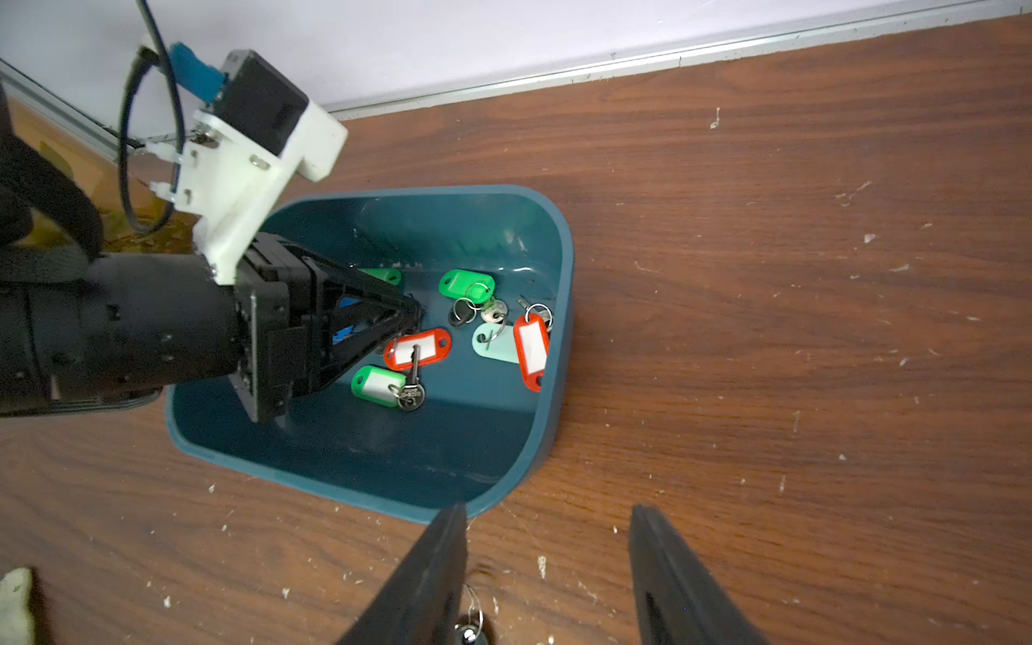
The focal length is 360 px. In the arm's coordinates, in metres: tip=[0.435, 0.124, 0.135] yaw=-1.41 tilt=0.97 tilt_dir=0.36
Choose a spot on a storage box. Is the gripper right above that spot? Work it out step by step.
Storage box: at (549, 403)
Going straight down, the gripper lands at: (591, 528)
Error right in the picture ≈ -0.007 m
Error up in the picture ≈ 0.047 m
Picture right, in the arm's axes = (cos(yaw), sin(yaw)) = (cos(-1.41), sin(-1.41)) = (0.160, -0.987)
Picture up, in the arm's axes = (-sin(yaw), cos(yaw)) = (0.987, 0.160)
Move = error right * picture right + error up * picture up = -0.007 * (0.160, -0.987) + 0.047 * (0.987, 0.160) = (0.045, 0.014) m
Target = tip + move = (0.435, 0.124) + (0.045, 0.014) = (0.480, 0.138) m
Length of the move = sqrt(0.045^2 + 0.014^2) = 0.047 m
Lined up (within 0.02 m)? 0.047 >= 0.02, so no
